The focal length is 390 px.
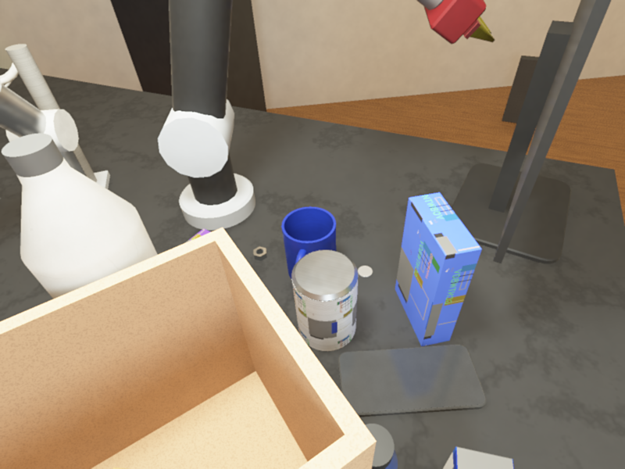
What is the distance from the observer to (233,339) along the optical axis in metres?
0.400

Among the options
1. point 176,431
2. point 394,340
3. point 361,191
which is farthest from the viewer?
point 361,191

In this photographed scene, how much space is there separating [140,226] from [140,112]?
0.815 meters

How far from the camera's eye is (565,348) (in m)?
0.464

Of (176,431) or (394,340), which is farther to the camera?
(394,340)

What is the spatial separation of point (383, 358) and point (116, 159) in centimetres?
71.2

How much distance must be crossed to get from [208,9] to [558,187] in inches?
24.58

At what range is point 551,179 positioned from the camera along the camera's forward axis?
69.2 cm

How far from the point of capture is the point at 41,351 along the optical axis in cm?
28.1

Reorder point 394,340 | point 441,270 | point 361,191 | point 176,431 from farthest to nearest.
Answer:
point 361,191
point 394,340
point 176,431
point 441,270

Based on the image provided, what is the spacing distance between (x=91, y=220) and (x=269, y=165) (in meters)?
0.534

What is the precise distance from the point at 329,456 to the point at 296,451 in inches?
9.10

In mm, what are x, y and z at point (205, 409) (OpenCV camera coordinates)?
(-120, 195, 430)

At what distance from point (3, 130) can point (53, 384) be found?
0.961 meters

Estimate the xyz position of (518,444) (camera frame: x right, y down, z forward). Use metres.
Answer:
(0.209, 0.213, 0.391)

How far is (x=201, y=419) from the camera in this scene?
422 mm

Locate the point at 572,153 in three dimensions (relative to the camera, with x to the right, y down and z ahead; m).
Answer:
(1.585, -0.493, 2.350)

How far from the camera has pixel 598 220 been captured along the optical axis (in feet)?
2.042

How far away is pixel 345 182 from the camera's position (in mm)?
734

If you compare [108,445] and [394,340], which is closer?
[108,445]

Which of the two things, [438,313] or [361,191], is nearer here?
[438,313]

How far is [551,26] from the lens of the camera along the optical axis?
476 mm

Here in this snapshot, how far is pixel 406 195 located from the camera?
697 mm
